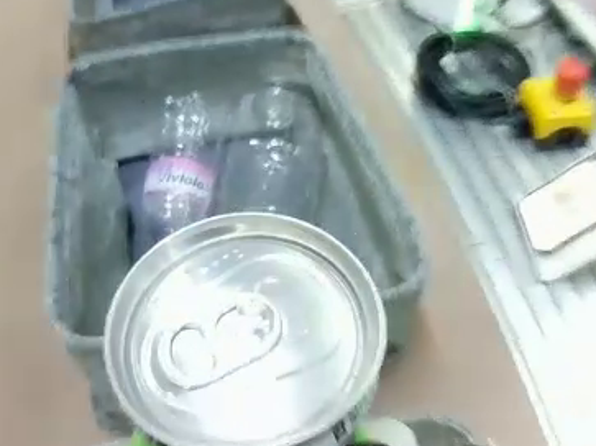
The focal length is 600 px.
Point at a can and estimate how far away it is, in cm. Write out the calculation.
Pixel: (247, 328)
Endpoints: (105, 349), (383, 349)
Size in the image = 383 − 105 = 278 px
Real size ≈ 5.2 cm
Distance from the camera = focal length × real size ÷ size in the image = 600 × 5.2 ÷ 278 = 11.2 cm
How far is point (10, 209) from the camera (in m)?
0.541
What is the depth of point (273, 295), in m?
0.113
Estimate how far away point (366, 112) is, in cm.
53.5
